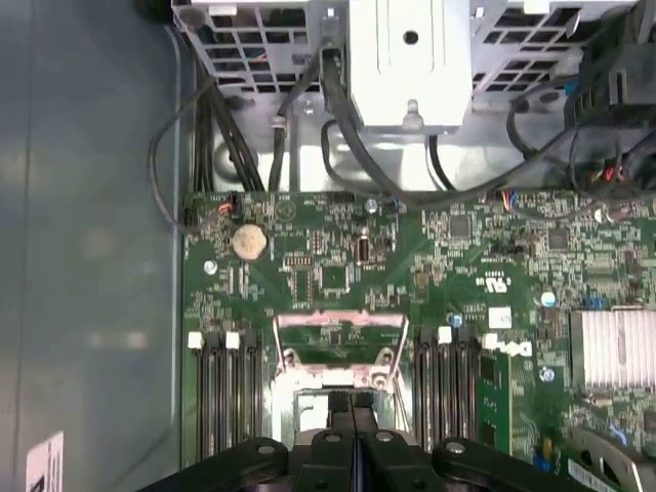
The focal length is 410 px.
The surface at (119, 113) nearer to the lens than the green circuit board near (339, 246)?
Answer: yes
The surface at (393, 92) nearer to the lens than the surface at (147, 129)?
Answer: yes
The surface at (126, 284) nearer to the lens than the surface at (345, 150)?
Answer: yes
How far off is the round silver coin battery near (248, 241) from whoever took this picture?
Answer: 23.3 centimetres.
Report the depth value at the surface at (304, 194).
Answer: Approximately 24.0 centimetres.
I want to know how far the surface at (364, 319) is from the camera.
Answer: Its depth is about 23.5 centimetres.
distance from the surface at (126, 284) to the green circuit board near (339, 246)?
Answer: Estimated: 11.5 centimetres.
